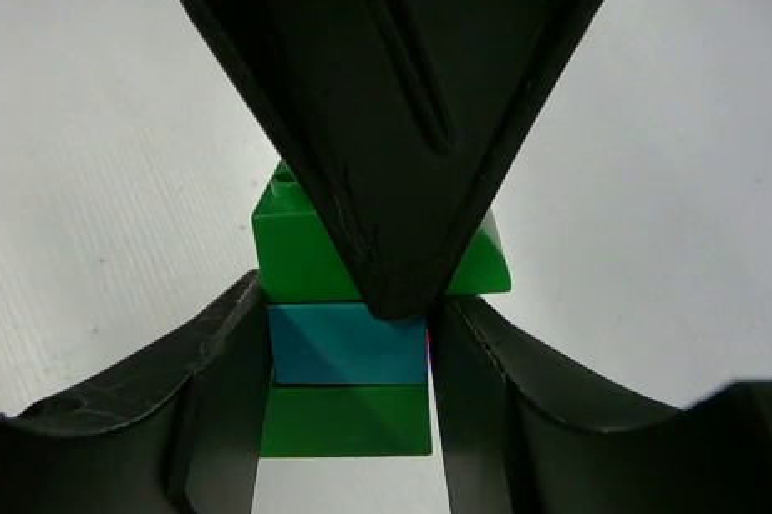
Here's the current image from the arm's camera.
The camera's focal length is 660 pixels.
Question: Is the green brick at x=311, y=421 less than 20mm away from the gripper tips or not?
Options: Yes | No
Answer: No

